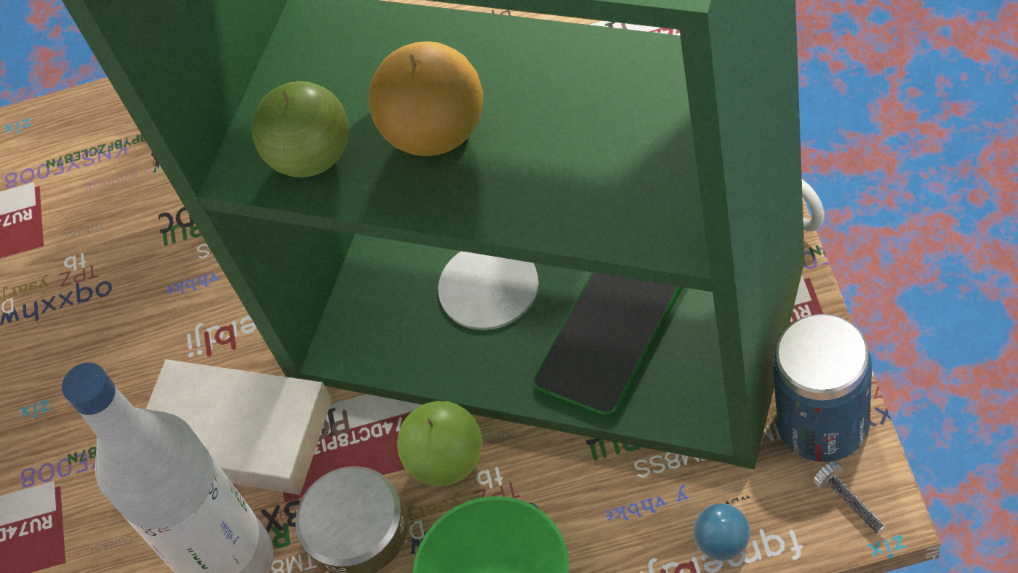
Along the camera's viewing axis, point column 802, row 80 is 257 cm out.
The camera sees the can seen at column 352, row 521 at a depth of 128 cm.
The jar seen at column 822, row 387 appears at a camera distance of 118 cm.
